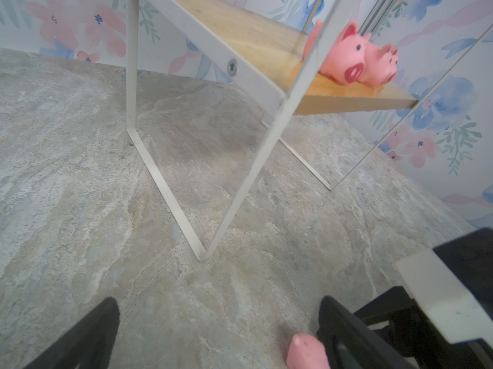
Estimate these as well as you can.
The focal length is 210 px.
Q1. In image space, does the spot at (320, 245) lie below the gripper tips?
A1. no

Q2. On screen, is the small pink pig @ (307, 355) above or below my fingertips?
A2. below

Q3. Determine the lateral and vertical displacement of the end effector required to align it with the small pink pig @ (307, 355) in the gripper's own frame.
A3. 7.0 centimeters to the right / 9.4 centimeters down

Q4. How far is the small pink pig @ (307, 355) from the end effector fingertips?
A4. roughly 12.0 centimeters

